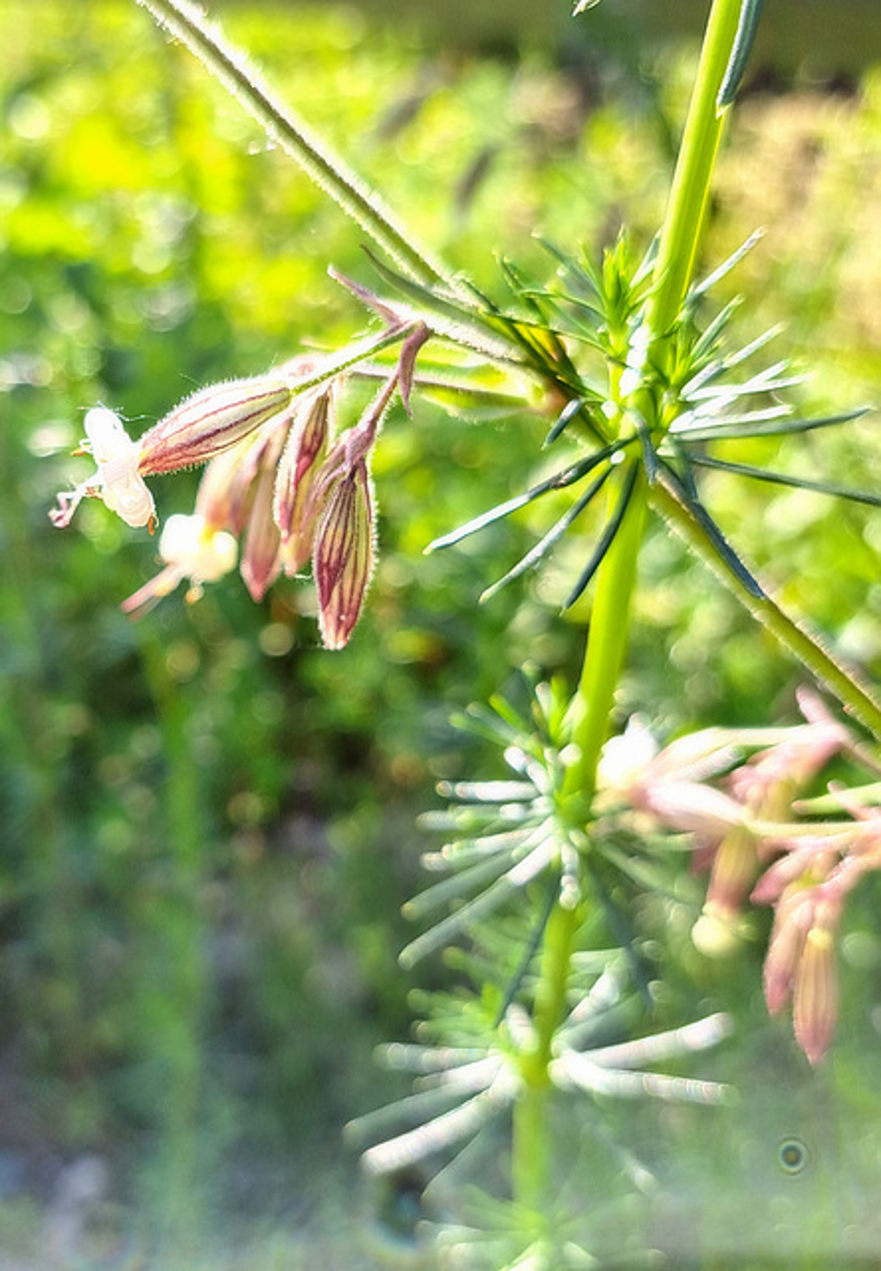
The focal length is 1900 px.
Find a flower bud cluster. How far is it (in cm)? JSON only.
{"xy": [256, 487], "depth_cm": 12.7}
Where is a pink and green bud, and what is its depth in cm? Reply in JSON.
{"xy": [344, 555], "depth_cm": 12.0}
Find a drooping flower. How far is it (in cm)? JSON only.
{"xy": [169, 443], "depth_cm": 11.8}
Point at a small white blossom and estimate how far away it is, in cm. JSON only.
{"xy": [110, 475], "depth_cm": 11.6}
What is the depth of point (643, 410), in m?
0.119
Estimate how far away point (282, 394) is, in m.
0.116
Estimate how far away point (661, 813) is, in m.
0.139
